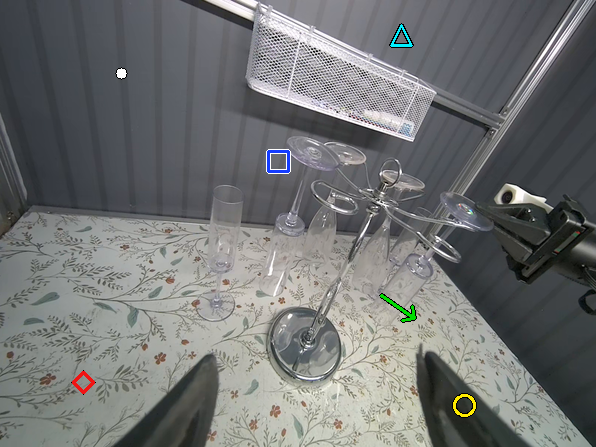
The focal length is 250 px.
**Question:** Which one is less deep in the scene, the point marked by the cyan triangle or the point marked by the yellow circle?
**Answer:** The point marked by the yellow circle.

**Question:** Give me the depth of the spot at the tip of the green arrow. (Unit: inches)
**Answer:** 24.6 inches.

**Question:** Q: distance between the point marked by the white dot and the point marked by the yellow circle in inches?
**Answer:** 25.9 inches.

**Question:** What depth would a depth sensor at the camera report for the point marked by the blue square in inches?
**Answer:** 26.7 inches.

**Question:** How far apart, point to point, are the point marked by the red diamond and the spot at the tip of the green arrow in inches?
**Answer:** 25.5 inches.

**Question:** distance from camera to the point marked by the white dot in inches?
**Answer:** 19.9 inches.

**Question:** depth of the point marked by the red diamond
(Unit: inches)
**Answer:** 14.6 inches.

